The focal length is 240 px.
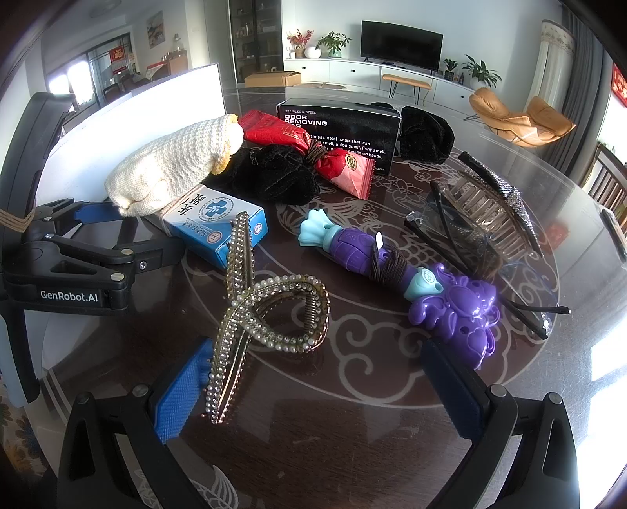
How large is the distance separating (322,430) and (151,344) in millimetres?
100

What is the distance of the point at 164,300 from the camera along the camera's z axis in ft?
0.403

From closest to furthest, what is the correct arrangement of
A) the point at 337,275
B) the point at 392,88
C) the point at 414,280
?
the point at 414,280, the point at 337,275, the point at 392,88

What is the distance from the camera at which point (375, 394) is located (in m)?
0.097

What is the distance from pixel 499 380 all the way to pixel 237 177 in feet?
0.678

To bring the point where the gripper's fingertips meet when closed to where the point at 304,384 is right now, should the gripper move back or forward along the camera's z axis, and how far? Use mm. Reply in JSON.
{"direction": "back", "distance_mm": 29}

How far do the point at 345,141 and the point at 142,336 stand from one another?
0.199 m

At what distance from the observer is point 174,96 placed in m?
0.208

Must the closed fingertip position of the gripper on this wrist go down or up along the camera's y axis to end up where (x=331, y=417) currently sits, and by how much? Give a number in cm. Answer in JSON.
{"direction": "down", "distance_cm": 2.8}

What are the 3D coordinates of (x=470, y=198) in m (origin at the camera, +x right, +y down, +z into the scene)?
(0.102, -0.048, 0.134)

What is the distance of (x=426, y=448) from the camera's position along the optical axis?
0.261 feet

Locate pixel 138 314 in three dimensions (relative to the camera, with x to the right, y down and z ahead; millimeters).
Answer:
(-111, 28, 116)

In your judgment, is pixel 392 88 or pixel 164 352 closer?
pixel 164 352

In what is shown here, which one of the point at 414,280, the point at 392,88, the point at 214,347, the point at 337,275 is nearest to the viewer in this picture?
the point at 214,347

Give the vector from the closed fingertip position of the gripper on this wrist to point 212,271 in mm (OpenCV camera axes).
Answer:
(-65, -36, 6)

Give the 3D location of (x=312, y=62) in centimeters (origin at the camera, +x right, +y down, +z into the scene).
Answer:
(-8.4, -259.9, 218.5)

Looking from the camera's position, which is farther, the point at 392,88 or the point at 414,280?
the point at 392,88

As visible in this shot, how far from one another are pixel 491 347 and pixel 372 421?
6.9 cm

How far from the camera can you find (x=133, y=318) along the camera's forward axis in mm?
114

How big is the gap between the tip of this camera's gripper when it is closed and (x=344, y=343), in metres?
0.021

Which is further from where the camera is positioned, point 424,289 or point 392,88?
point 392,88

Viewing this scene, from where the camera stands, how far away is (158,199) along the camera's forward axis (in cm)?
11.8

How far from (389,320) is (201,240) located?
10.9 centimetres

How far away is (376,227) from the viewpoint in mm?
157

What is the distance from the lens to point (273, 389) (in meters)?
0.098

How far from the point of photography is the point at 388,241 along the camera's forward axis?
0.491 ft
